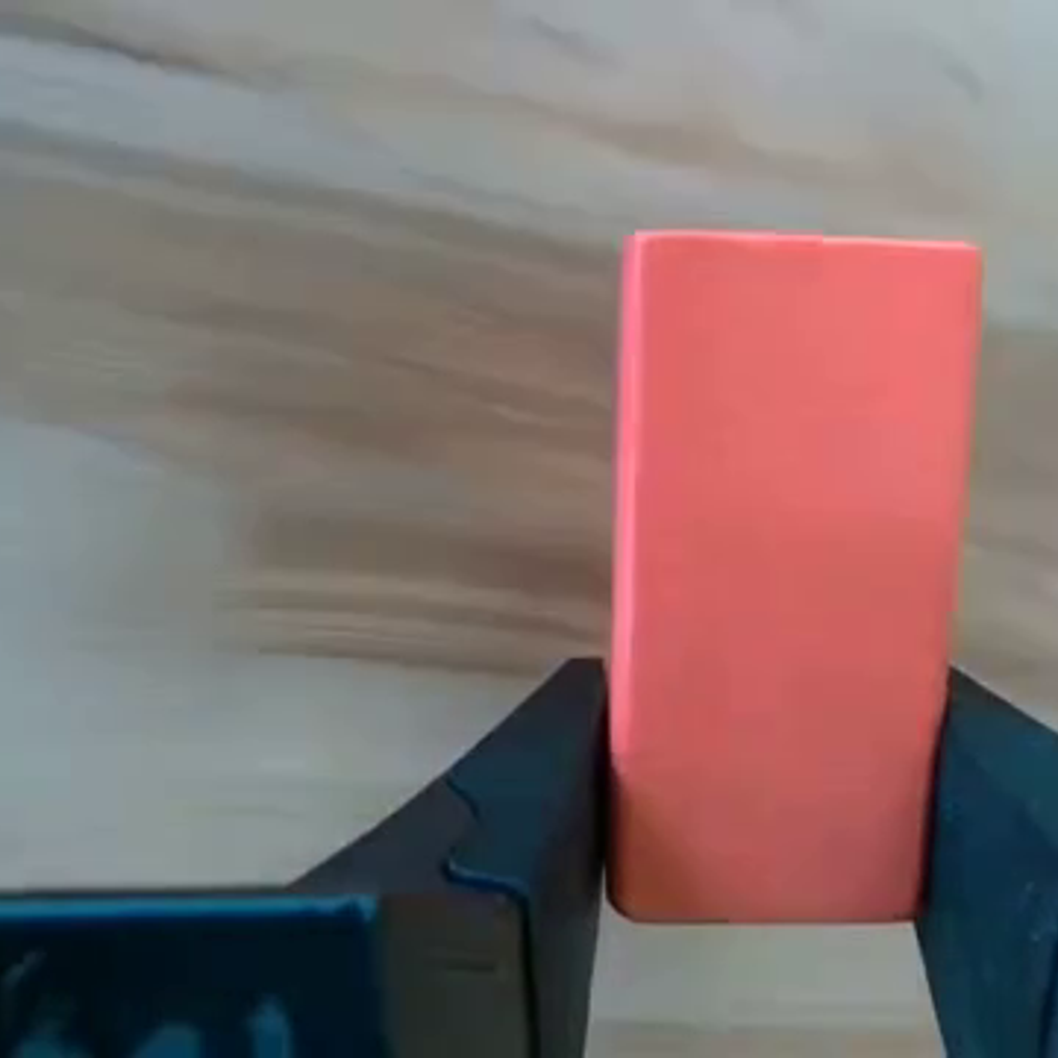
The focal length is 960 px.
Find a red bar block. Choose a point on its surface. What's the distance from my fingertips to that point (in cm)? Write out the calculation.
Where the fingertips would meet: pixel (745, 694), depth: about 10.9 cm
Red bar block: pixel (800, 336), depth: about 7.9 cm
Forward = object depth - fingertip depth = 7.9 - 10.9 = -3.0 cm
Right of the fingertips: about 0.2 cm
Down from the fingertips: about -3.5 cm
Total distance = sqrt(forward^2 + right^2 + down^2) = sqrt((-3.0)^2 + 0.2^2 + (-3.5)^2) = 4.6 cm
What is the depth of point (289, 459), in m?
0.127
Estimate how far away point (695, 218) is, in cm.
13.4
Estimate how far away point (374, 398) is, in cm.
12.8
